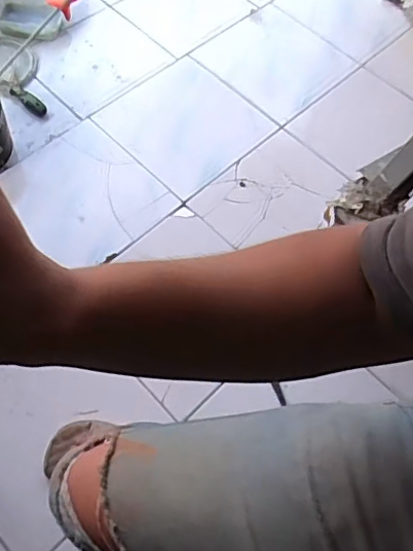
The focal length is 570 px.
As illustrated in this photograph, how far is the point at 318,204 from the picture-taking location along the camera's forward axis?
1131 millimetres

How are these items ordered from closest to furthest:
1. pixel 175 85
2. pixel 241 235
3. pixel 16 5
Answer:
1. pixel 241 235
2. pixel 175 85
3. pixel 16 5

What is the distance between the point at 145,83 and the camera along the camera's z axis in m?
1.232

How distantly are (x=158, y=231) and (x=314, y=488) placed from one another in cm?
75.0

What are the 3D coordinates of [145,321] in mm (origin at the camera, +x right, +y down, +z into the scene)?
(-26, 19, 245)

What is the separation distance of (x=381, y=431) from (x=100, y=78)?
1.122 metres

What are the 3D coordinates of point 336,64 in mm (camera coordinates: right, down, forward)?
(310, -503, 1336)

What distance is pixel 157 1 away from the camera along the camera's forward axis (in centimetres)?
144.1

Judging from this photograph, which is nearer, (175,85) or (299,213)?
(299,213)

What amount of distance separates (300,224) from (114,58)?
61.5 cm

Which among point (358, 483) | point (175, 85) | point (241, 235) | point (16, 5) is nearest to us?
point (358, 483)

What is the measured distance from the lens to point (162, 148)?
117.2 cm

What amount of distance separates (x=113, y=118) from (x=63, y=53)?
294mm

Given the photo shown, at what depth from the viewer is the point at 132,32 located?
1378 millimetres

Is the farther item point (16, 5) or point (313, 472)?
point (16, 5)

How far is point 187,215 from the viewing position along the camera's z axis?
109.9 centimetres

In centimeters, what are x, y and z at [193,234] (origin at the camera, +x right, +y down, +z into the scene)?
(-2.5, -7.9, 109.4)

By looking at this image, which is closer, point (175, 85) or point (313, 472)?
point (313, 472)

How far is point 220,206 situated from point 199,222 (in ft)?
0.177

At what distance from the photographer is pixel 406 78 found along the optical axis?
134.0cm

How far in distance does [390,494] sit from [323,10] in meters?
1.338

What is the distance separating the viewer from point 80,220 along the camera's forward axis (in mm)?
1082

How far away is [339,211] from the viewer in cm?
84.5
